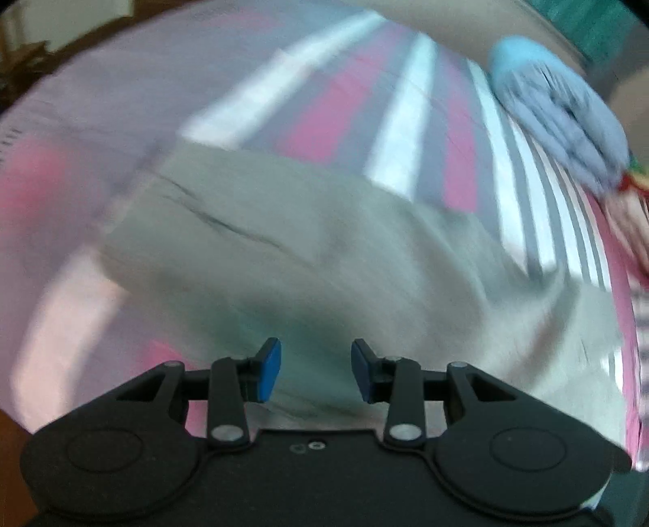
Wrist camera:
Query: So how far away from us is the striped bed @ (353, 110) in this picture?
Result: 376 millimetres
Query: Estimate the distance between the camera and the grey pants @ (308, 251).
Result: 247 millimetres
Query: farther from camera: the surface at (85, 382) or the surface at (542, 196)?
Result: the surface at (542, 196)
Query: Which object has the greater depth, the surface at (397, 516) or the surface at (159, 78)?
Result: the surface at (159, 78)
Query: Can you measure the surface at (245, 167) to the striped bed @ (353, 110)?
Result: 213 millimetres
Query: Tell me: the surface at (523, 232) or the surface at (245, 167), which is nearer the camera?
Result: the surface at (245, 167)
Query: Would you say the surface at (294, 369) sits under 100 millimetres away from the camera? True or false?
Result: false
